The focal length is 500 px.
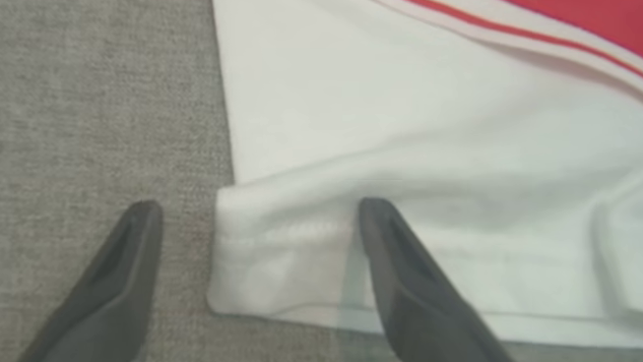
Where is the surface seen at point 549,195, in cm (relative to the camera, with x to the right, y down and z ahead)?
(5.4, 0.3, 12.7)

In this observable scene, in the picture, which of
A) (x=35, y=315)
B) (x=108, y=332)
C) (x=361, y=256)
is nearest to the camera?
(x=108, y=332)

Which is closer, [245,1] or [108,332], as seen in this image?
[108,332]

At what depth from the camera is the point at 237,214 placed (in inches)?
4.04

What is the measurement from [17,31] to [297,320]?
0.300 ft

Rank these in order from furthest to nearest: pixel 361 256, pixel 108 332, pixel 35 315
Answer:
pixel 361 256
pixel 35 315
pixel 108 332

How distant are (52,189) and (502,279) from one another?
0.10 meters

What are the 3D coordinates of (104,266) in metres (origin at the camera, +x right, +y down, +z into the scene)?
(-0.035, 0.014, 0.078)

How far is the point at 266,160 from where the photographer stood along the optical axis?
0.11 meters

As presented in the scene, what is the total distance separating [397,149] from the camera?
119 mm

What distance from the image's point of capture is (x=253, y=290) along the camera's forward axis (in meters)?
0.10

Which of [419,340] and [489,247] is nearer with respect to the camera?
[419,340]

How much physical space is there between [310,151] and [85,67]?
56 mm

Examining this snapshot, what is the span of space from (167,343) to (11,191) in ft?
0.14

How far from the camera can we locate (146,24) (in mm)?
118

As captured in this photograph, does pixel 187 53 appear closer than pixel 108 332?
No

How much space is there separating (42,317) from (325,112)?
7.5cm

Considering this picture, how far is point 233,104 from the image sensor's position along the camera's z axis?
0.12 meters

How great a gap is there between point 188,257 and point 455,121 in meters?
0.07

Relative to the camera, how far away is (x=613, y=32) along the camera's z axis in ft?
0.49

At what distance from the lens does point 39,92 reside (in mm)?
105

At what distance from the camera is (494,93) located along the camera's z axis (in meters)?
0.14

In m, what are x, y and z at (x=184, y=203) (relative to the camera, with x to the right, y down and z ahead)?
(-0.030, 0.005, 0.107)
